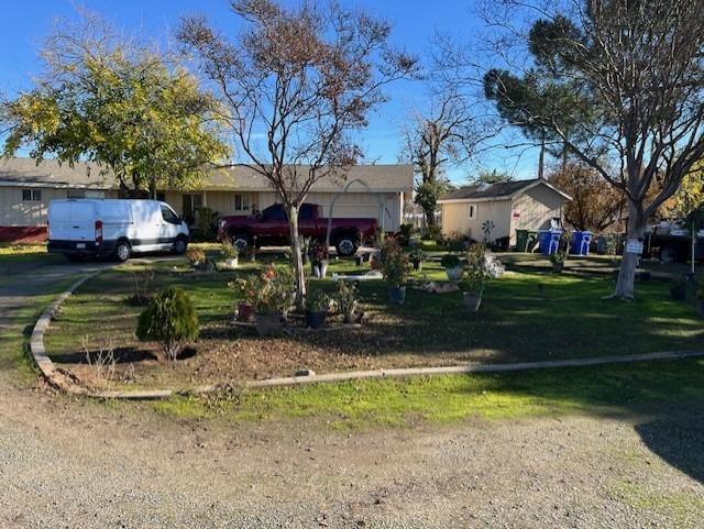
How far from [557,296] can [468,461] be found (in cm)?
904

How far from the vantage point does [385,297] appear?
1157cm

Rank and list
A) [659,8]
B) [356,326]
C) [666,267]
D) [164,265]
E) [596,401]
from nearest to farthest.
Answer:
[596,401]
[356,326]
[659,8]
[164,265]
[666,267]

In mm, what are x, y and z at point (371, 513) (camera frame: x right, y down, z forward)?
(113, 1461, 3572)

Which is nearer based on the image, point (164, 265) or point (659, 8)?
point (659, 8)

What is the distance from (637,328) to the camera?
381 inches

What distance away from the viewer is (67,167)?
30.9 metres

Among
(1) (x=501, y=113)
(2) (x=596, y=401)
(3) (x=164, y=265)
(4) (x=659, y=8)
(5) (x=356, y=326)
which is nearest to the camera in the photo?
(2) (x=596, y=401)

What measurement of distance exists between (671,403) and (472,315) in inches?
169

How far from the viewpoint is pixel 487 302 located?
11391 mm

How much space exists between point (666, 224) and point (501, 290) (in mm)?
14471

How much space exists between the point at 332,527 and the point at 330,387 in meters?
2.86

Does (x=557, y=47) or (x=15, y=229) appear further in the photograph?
(x=15, y=229)

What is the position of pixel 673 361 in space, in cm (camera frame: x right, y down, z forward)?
(405, 122, 766)

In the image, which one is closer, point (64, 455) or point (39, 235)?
point (64, 455)

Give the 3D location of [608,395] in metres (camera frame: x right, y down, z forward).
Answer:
(2.68, 1.37, 6.34)

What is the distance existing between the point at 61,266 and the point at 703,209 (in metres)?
20.1

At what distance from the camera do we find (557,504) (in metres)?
3.71

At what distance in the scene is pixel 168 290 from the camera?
716 centimetres

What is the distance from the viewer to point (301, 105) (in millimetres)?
9367

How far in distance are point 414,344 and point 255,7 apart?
5255 mm

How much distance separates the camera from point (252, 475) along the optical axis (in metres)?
4.11

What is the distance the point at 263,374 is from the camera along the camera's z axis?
6535 millimetres
